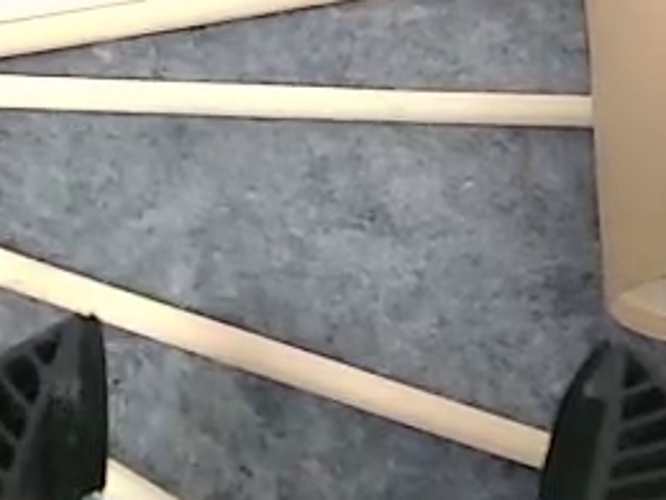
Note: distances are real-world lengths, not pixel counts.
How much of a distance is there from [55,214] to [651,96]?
3.50 inches

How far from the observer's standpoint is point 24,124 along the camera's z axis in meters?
0.186

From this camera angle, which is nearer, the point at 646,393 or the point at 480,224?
the point at 646,393

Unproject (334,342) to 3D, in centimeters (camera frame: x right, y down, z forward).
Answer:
(0.0, 1.4, 18.0)

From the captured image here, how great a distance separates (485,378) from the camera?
0.597ft

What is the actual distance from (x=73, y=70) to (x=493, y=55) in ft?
0.234

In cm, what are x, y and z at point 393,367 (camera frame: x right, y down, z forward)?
(0.9, 1.8, 18.0)

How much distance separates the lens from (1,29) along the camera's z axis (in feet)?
0.611

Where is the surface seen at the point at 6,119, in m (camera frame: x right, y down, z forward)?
(-0.053, -0.021, 0.185)

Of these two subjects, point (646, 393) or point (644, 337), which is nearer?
point (646, 393)

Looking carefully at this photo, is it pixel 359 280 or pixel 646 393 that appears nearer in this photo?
pixel 646 393

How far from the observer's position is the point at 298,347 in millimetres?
180

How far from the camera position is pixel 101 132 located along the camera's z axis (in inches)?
7.36

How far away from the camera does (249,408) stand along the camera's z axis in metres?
0.175

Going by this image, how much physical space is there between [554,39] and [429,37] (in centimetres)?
2.1

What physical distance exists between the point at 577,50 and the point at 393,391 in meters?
0.070

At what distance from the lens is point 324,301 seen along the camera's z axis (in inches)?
7.19

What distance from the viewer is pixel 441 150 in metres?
0.194

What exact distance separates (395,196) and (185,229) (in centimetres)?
3.4

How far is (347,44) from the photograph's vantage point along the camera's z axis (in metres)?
0.199

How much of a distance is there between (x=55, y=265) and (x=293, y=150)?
0.043 meters
